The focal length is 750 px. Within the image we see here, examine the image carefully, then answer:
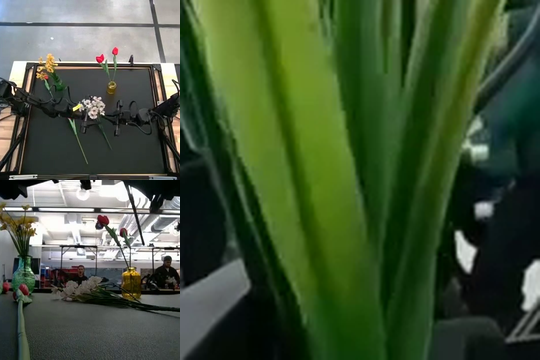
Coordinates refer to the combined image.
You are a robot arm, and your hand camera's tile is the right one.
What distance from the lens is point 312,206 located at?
88 millimetres

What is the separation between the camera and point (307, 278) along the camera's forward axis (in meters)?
0.092

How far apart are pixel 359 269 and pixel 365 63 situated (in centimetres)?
2.5

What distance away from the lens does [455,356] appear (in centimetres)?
16.9

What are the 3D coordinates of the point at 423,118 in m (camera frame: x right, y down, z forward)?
(0.009, -0.008, 0.099)

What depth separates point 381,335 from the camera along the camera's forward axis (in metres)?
0.099

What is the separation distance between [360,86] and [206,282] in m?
0.031

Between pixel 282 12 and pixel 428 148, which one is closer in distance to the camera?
pixel 282 12

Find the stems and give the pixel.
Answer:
(344, 204)

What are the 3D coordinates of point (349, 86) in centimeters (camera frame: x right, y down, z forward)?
(-0.1, -1.2, 9.4)

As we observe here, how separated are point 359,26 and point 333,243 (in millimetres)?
26

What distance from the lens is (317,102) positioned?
0.276ft

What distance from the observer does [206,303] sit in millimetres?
87

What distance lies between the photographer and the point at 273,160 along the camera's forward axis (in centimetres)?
8.5

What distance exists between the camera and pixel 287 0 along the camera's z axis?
0.080 m
